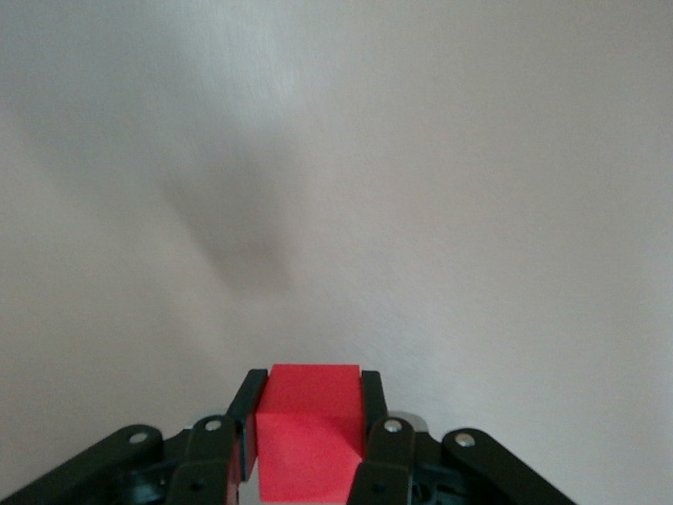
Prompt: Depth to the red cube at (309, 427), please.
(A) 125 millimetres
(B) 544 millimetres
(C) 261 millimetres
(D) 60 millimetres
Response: (A) 125 millimetres

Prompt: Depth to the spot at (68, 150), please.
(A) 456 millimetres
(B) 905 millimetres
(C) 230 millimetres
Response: (C) 230 millimetres

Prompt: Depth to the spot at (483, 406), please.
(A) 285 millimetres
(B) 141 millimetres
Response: (A) 285 millimetres

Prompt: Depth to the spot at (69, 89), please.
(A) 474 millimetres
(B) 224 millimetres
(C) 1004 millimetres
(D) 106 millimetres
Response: (B) 224 millimetres

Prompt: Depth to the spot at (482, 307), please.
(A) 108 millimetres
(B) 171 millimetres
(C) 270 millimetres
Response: (C) 270 millimetres

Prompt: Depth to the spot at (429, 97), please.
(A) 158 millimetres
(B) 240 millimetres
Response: (B) 240 millimetres

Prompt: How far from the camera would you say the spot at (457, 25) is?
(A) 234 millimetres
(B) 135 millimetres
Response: (A) 234 millimetres

